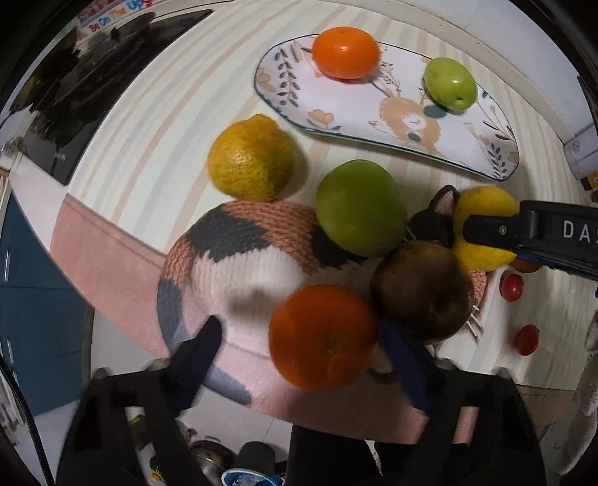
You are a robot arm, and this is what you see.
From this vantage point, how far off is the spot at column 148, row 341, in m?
0.155
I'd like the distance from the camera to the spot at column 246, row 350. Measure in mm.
154
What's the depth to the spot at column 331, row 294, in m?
0.119
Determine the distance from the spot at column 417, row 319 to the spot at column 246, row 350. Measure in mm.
117
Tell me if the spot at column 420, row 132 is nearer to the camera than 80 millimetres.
Nope
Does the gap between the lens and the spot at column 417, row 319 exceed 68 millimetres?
Yep
